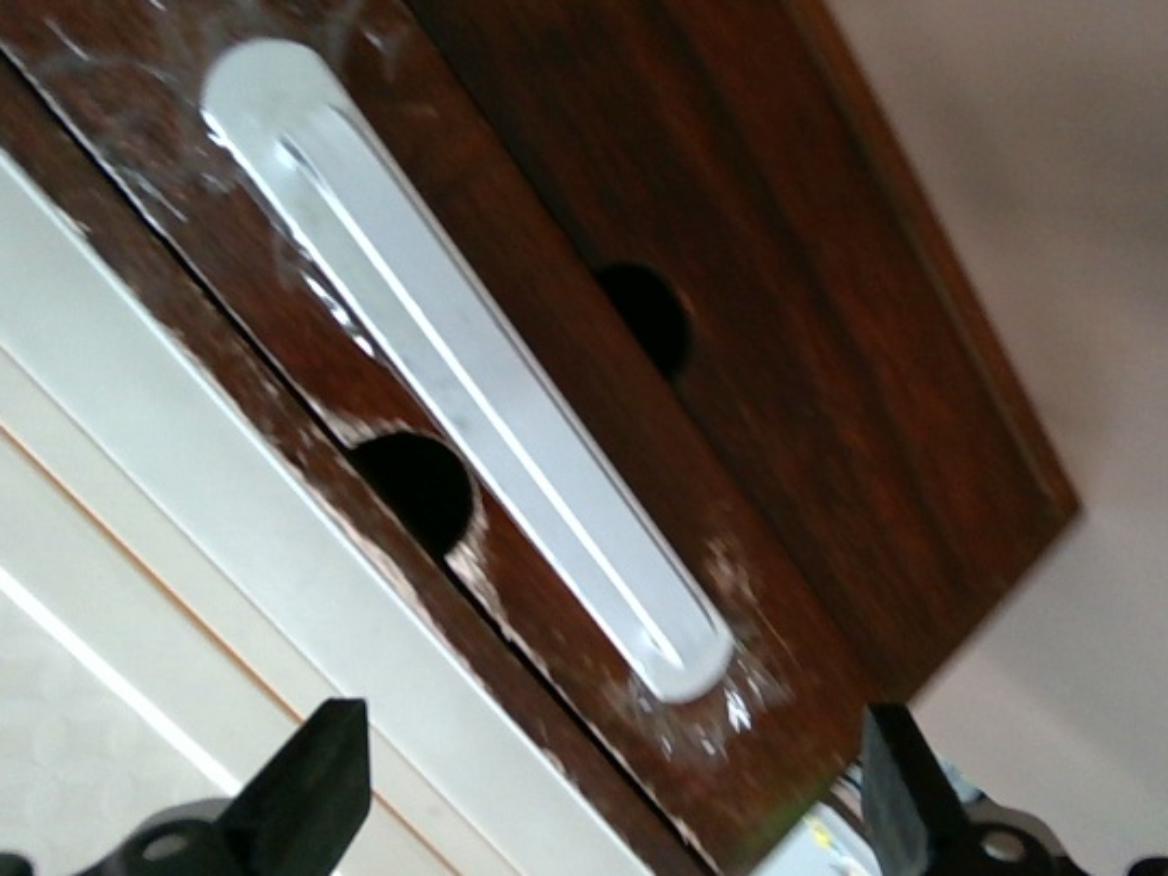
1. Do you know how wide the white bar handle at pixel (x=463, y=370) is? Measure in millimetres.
30 millimetres
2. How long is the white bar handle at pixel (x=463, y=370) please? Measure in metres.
0.22 metres
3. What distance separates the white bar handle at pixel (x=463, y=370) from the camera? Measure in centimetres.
22 centimetres
